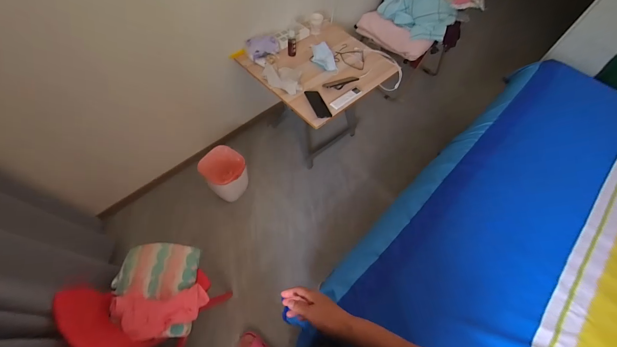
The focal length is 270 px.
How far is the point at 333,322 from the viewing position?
1.510 ft

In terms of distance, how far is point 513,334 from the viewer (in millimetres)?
778

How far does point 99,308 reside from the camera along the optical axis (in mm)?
887

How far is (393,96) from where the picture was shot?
75.09 inches

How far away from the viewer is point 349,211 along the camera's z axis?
1616 millimetres

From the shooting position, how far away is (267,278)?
4.539 ft

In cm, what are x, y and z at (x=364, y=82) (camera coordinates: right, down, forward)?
(27.2, -44.2, 130.5)

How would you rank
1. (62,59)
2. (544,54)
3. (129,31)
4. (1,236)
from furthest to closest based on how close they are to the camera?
(544,54) > (129,31) > (62,59) > (1,236)

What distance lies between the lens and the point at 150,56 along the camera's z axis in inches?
51.67

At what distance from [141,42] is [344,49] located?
992 millimetres

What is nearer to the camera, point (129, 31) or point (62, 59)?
point (62, 59)

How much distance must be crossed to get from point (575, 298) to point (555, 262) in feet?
0.399

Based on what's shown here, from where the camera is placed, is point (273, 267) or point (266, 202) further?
point (266, 202)

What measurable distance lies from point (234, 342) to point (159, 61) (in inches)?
55.14

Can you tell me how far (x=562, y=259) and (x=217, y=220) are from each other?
1470 millimetres

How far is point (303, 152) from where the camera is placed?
1684mm

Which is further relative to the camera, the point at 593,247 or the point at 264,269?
the point at 264,269

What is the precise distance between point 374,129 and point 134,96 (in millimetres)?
1421

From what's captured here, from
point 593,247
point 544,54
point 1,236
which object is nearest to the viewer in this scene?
point 1,236

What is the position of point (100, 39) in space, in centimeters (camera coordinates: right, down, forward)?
(-89.3, -57.4, 115.5)

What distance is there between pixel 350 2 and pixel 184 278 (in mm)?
1715

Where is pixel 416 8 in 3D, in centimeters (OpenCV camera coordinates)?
(64.9, -99.6, 162.4)

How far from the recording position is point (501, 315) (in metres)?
0.819
